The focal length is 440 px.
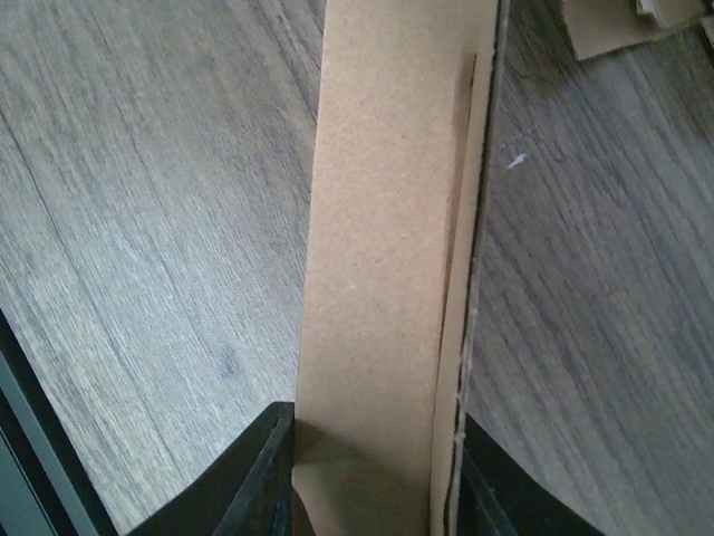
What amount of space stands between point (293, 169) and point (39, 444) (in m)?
0.184

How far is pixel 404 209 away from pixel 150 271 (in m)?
0.172

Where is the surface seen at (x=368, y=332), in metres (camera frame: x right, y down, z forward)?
(0.003, 0.012, 0.083)

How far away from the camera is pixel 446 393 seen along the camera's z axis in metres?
0.077

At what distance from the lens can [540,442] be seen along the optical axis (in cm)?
21.5

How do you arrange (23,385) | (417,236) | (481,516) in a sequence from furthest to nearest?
1. (23,385)
2. (417,236)
3. (481,516)

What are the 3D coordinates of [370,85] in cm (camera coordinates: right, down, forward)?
(0.3, -3.5, 8.3)

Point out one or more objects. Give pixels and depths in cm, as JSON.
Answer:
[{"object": "box", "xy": [391, 223], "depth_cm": 8.3}]

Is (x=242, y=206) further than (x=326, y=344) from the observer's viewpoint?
Yes

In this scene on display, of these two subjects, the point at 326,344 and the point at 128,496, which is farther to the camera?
the point at 128,496

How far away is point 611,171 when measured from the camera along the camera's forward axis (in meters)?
0.217

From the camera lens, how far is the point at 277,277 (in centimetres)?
21.4

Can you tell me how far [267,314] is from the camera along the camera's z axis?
214 millimetres

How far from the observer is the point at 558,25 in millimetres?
217

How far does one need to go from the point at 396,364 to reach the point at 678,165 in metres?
0.218

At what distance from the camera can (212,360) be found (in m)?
0.214

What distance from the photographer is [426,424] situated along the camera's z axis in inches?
3.21

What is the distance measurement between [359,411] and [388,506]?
0.019 m
